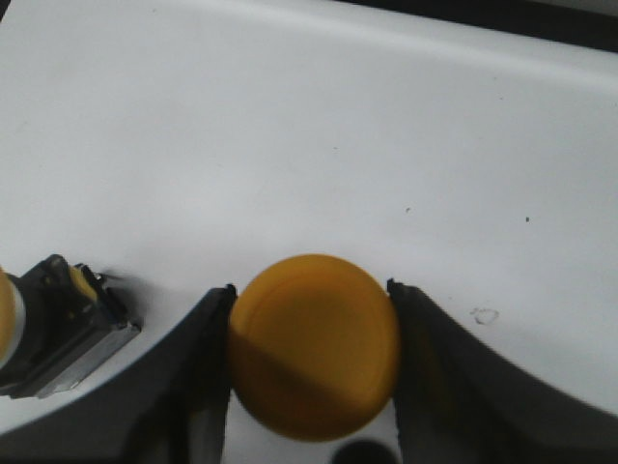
Measure the width of the yellow button seen at <314, 338> from the image. 37 millimetres
In this picture, how far from the camera is the yellow button seen at <314, 338>? 100 millimetres
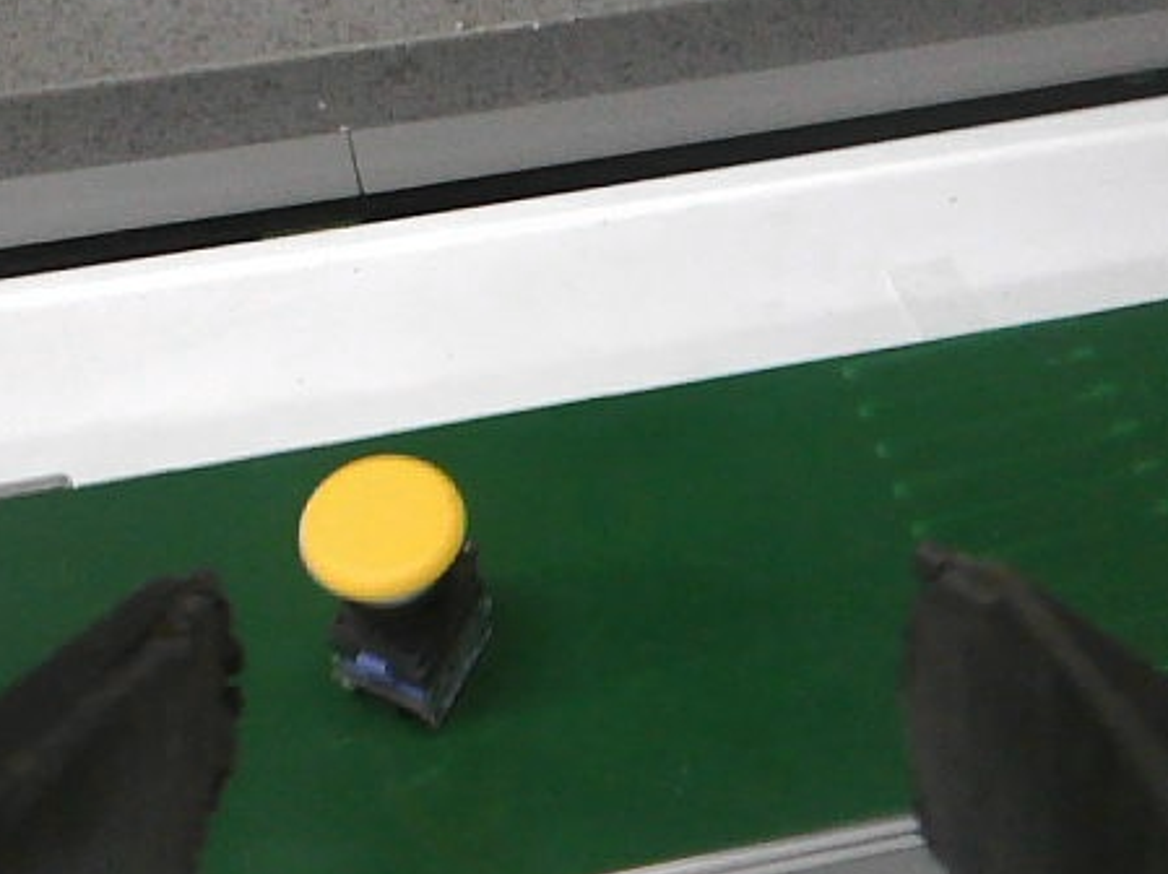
In this picture, how far from the camera is the yellow button? 279 millimetres
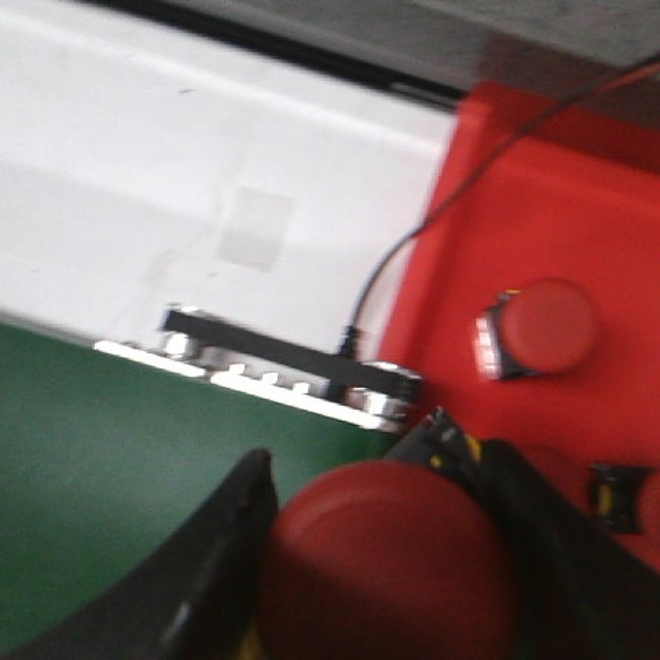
In this picture, how far from the camera is the red button seen at <547, 322>? 264 millimetres
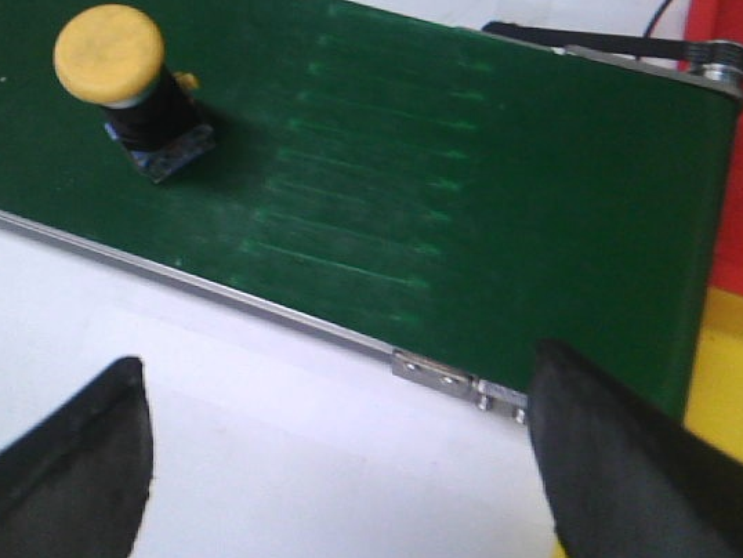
In this picture, how far from the camera is the green conveyor belt? 290 millimetres
